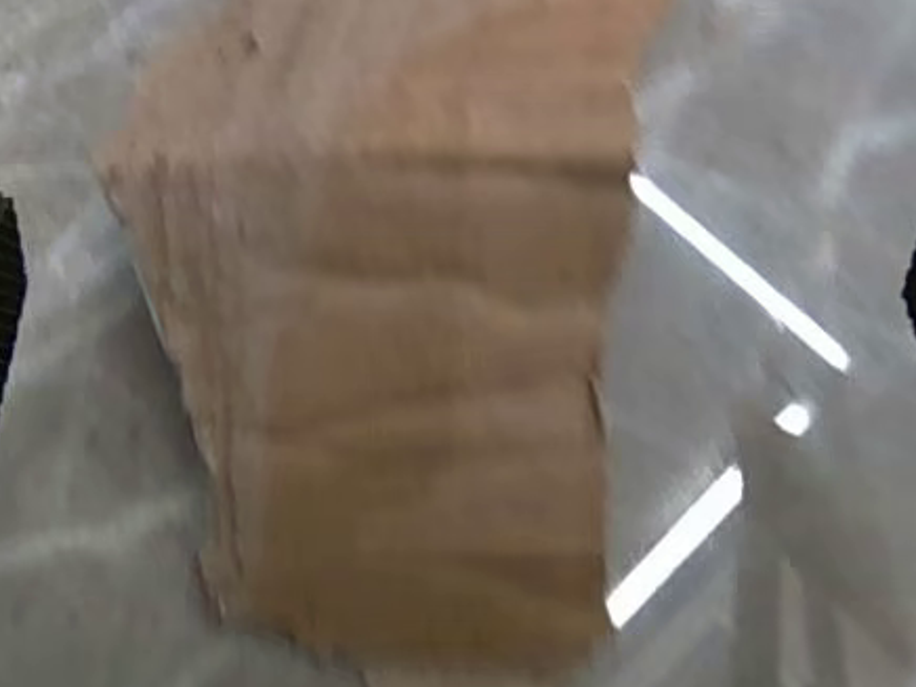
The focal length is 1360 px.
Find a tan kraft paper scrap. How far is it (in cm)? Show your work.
Pixel: (408, 242)
Edge pixels: (108, 197), (624, 252)
Apparent span = sqrt((624 - 108)**2 + (252 - 197)**2) = 519 px
True span ~ 5.2 cm
Distance = focal length * true span / apparent span = 1360 * 5.2 / 519 = 13.6 cm
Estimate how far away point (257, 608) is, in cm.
14.4
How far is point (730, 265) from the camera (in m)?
0.155
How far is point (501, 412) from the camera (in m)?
0.139
